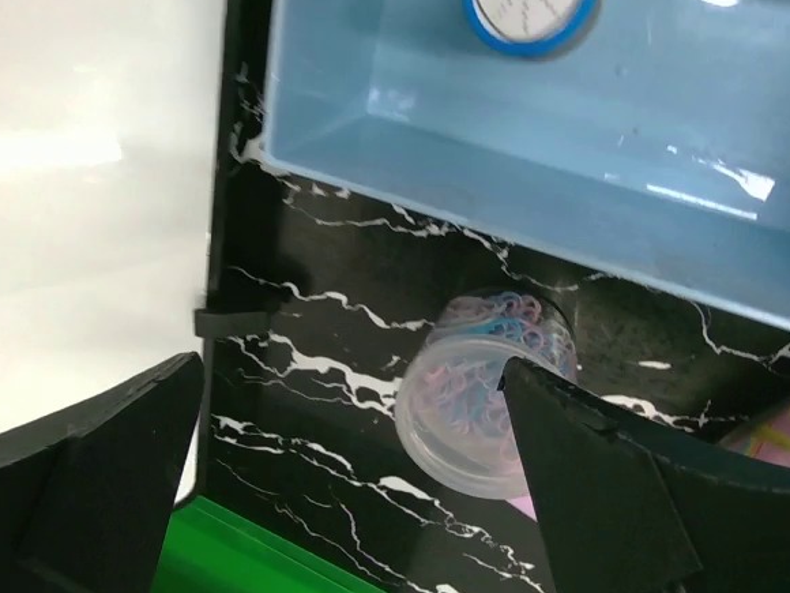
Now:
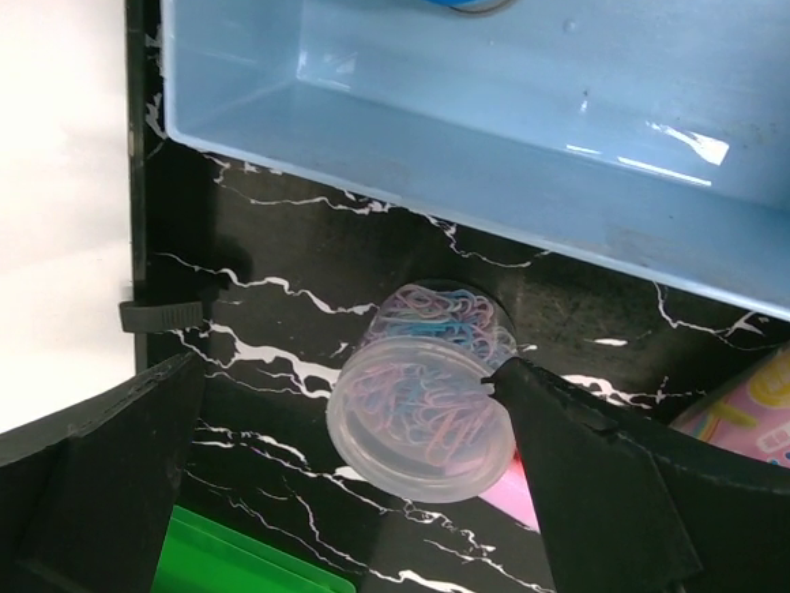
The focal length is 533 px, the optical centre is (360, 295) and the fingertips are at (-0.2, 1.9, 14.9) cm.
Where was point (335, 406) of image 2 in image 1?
[400, 406]
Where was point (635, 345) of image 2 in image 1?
[678, 369]
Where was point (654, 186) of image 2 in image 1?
[700, 217]
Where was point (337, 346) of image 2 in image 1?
[389, 360]
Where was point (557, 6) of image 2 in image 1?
[612, 53]
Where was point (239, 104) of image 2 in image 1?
[320, 134]
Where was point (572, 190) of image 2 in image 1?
[622, 218]
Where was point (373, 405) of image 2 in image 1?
[438, 405]
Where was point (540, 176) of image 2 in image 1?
[591, 204]
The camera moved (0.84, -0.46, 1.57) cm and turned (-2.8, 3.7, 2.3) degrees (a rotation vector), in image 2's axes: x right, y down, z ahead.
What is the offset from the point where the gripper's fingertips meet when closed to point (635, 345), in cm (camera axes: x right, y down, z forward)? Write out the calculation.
Same point in image 1: (678, 369)
Lens distortion: small
Corrected for the turn = (678, 369) rotated by (2.8, -3.7, -2.3) degrees = (634, 329)
Parallax in y = 329 − 345 = -16 px
Pixels from centre = 329 − 295 = 34 px
Depth = (focal length × move down − pixels from centre × move ahead) / parallax = (533 × (-0.46) − 34 × 1.57) / (-16) = (-245.18 − 53.38) / (-16) = -298.56 / (-16) = 18.7 cm
Right of the camera = (x − centre x) × depth / focal length = (635 − 360) × 18.7 / 533 = 9.6 cm
Down from the camera = (y − centre y) × depth / focal length = (345 − 295) × 18.7 / 533 = 1.8 cm
Offset = (right, down, depth) − fingertips = (9.6, 1.8, 18.7) − (-0.2, 1.9, 14.9) = (9.8, -0.1, 3.8) cm
Between the fingers? no
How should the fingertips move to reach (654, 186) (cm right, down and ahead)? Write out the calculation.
Same point in image 1: (700, 217)
Lens distortion: small
Corrected for the turn = (700, 217) rotated by (2.8, -3.7, -2.3) degrees = (652, 181)
Parallax in y = 181 − 186 = -5 px, too small to triangulate
Estimated depth ≈ 15.3 cm
Right of the camera = (x − centre x) × depth / focal length = (654 − 360) × 15.3 / 533 = 8.4 cm
Down from the camera = (y − centre y) × depth / focal length = (186 − 295) × 15.3 / 533 = -3.1 cm
Offset = (right, down, depth) − fingertips = (8.4, -3.1, 15.3) − (-0.2, 1.9, 14.9) = (8.6, -5.0, 0.4) cm
Between the fingers? no
